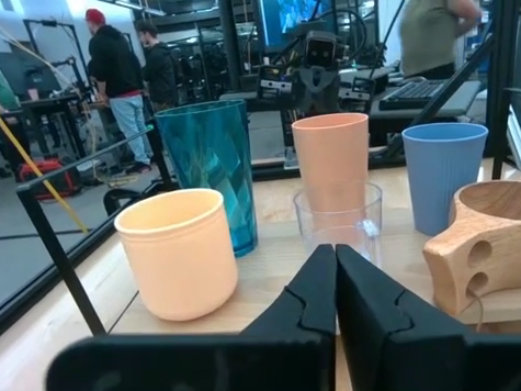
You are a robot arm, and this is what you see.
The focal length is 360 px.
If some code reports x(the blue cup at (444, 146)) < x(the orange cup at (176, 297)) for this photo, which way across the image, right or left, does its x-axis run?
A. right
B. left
B. left

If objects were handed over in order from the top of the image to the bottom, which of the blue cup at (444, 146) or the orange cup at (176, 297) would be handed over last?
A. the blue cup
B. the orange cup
B. the orange cup

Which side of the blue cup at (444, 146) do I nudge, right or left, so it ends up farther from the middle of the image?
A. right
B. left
B. left

